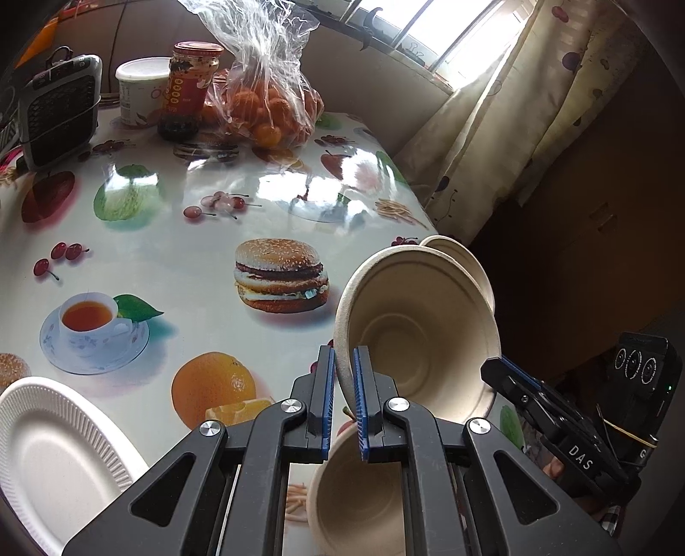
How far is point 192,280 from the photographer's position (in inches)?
7.77

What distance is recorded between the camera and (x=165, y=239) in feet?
0.654

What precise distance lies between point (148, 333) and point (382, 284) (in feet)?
0.578

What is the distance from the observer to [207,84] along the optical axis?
224 mm

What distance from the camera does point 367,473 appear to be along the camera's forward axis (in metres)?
0.183

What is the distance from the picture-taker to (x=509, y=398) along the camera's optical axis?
0.447ft

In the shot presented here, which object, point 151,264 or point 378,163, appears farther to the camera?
point 378,163

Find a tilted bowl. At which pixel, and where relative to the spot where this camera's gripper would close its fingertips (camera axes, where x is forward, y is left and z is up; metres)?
[422, 325], offset (0.064, -0.063, 0.005)

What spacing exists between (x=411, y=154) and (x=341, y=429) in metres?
0.720

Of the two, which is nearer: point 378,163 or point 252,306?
point 252,306

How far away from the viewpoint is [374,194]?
39.6cm

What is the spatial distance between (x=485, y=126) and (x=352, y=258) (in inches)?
17.22

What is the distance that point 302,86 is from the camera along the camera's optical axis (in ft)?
1.084

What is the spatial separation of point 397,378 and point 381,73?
662 mm

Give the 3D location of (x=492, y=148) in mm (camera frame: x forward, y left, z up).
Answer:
(437, -324, 298)

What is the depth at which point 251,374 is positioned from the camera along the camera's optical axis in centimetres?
18.6

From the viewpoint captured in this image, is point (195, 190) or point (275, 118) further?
point (275, 118)

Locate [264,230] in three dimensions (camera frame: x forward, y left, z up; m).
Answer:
(0.261, 0.079, 0.059)

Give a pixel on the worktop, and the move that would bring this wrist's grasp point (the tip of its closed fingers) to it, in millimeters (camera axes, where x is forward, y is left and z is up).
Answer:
[171,273], offset (59, 143, 46)
